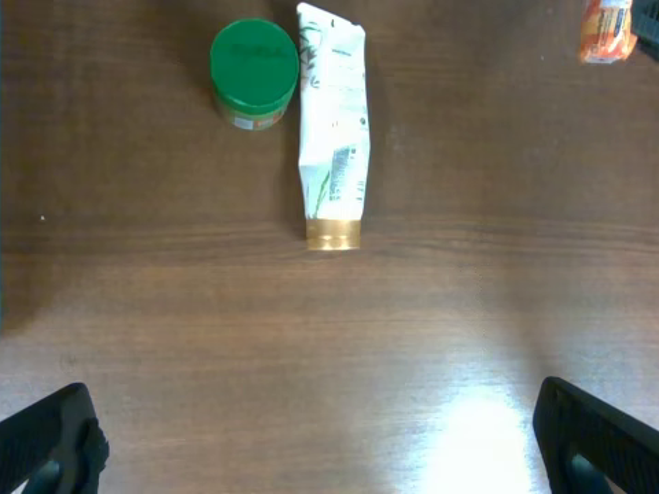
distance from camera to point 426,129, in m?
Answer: 0.44 metres.
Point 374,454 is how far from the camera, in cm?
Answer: 44 centimetres.
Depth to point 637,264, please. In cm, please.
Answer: 49 centimetres.
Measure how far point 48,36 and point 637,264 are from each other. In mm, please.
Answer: 625 millimetres.
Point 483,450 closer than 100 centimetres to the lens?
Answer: Yes.
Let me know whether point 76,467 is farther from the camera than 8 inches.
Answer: No.
